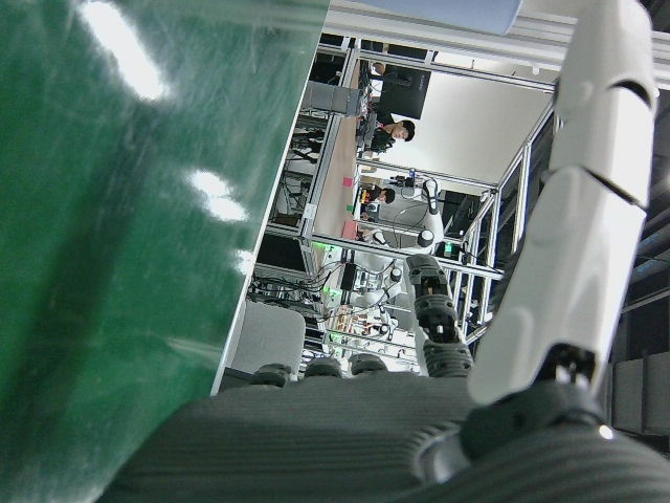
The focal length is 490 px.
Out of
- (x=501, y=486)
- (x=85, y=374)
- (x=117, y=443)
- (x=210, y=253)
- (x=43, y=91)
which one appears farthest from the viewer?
(x=210, y=253)

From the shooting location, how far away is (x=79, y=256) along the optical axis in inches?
4.50

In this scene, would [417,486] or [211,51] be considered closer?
[417,486]

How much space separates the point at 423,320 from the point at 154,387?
107 millimetres

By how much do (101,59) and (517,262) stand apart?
0.312ft

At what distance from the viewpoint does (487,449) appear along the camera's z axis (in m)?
0.07

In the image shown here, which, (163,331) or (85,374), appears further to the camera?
(163,331)

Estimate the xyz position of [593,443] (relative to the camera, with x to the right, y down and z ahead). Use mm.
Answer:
(34, 25, 64)

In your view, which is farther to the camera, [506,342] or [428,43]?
[428,43]

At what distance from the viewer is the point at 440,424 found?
3.32 inches

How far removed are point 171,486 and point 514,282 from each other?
0.215 ft

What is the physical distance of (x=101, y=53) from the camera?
0.10 metres

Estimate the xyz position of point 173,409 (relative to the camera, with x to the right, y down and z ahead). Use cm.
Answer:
(-6.9, 6.5, 20.6)

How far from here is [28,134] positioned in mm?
90

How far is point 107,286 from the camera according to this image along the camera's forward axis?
0.426ft

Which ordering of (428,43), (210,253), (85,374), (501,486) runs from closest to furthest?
(501,486) → (85,374) → (210,253) → (428,43)

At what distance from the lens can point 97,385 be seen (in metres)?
0.14

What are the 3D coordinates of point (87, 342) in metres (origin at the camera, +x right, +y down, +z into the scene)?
(-0.065, 0.023, 0.127)

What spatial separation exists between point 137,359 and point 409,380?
100mm

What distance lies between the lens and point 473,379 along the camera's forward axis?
0.272 feet

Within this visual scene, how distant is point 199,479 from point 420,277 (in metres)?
0.15

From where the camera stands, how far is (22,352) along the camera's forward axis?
103 mm

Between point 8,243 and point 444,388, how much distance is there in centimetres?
8.8
